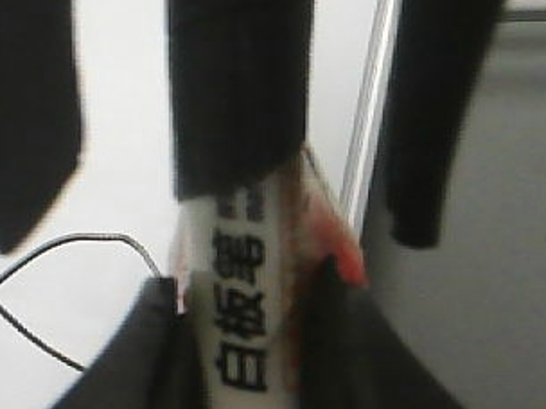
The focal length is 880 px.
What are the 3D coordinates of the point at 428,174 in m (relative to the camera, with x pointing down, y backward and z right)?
(-0.003, -0.099, 0.017)

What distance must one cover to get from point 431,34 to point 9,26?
4.9 centimetres

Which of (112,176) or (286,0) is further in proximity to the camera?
(112,176)

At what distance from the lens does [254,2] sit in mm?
100

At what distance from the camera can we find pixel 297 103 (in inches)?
4.30

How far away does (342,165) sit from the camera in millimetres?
480

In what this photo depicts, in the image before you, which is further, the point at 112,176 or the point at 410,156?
the point at 112,176

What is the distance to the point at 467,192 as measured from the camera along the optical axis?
1176mm

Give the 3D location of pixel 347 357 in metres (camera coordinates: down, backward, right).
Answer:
(0.017, -0.098, 0.008)

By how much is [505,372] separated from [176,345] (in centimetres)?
102.2

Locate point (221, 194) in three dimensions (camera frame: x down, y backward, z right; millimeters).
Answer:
(-1, -111, -6)

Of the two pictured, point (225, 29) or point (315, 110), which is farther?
point (315, 110)

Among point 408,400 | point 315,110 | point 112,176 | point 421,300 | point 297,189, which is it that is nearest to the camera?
point 408,400

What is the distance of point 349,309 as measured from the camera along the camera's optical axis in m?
0.11

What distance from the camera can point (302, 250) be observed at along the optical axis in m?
0.12

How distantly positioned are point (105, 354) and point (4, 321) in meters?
0.27

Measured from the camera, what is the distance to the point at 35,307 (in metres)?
0.36

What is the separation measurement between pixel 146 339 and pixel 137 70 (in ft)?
1.03

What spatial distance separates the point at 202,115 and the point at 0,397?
0.907 feet

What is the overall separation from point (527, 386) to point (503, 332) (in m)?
0.07

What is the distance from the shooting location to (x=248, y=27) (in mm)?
102

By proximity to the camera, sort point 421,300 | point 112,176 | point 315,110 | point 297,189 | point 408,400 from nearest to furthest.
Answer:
point 408,400 → point 297,189 → point 112,176 → point 315,110 → point 421,300

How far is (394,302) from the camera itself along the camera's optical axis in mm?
1133
